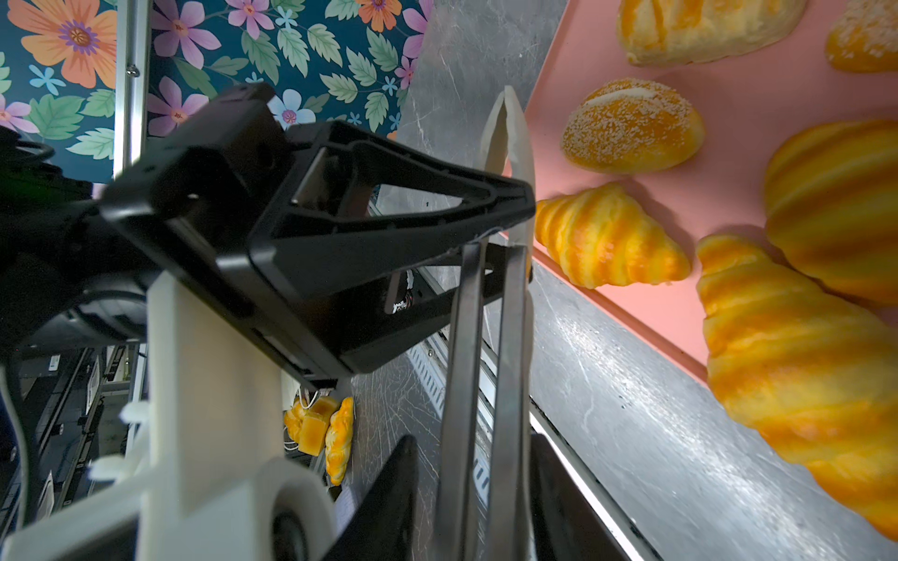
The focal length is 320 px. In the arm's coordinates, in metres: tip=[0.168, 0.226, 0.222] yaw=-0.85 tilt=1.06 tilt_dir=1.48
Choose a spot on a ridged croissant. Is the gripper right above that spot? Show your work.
Ridged croissant: pixel (606, 242)
Going straight down, the gripper lands at: (466, 451)
Offset right in the image ~ -0.031 m (as if seen from straight overhead; perspective puts the point's pixel right of the landing spot)
Offset up in the image ~ 0.101 m
Image right, in the arm's axes = (cos(yaw), sin(yaw)) = (cos(-0.85), sin(-0.85)) = (0.660, -0.751)
Image up, in the arm's axes = (-sin(yaw), cos(yaw)) = (0.751, 0.660)
Move = offset right * image right + offset up * image up = -0.031 * (0.660, -0.751) + 0.101 * (0.751, 0.660) = (0.055, 0.090) m
Target = tip + move = (0.168, 0.226) + (0.055, 0.090) = (0.223, 0.316) m
Distance to move = sqrt(0.055**2 + 0.090**2) = 0.105 m
Lined up (within 0.02 m)? 0.105 >= 0.02, so no
